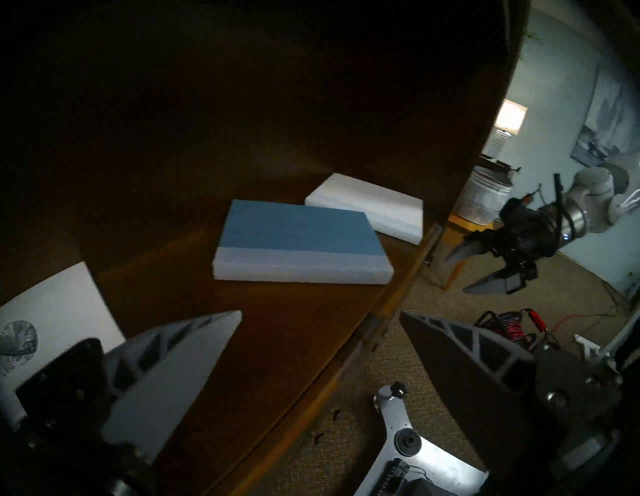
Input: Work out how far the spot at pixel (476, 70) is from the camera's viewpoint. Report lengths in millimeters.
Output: ~407 millimeters.
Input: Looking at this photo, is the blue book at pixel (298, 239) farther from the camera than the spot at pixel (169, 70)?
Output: Yes.
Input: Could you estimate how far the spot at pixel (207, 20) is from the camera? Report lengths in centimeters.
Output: ~22.7 centimeters.
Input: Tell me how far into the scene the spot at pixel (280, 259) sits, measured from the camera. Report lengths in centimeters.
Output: ~31.6 centimeters.
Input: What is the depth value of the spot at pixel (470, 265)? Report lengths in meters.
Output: ~1.832 meters.
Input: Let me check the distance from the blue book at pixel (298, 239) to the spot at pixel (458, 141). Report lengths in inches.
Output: ~16.5 inches.
